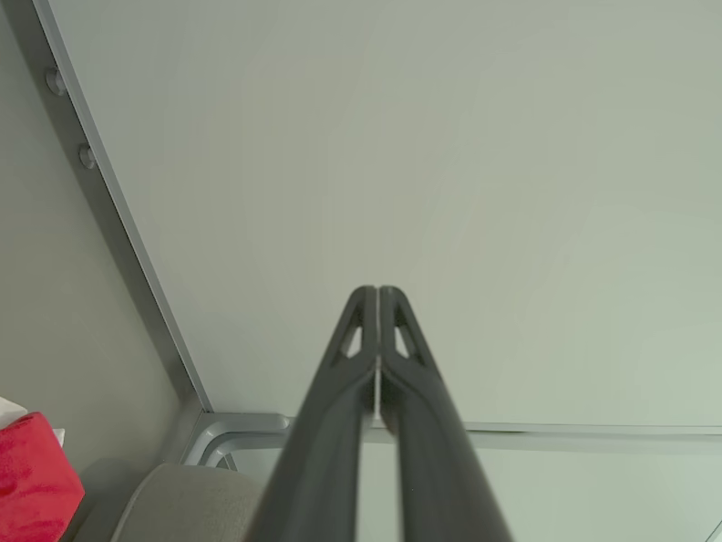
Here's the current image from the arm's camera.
Is the point at (96, 24) at a shallower depth than the point at (240, 242)? Reply YES or NO.
YES
Taking the point at (97, 41) as the reference, how far behind it is the point at (60, 346) in depth?
102 millimetres.
Estimate the camera's range to the point at (276, 172).
Roughly 617 millimetres from the viewpoint.
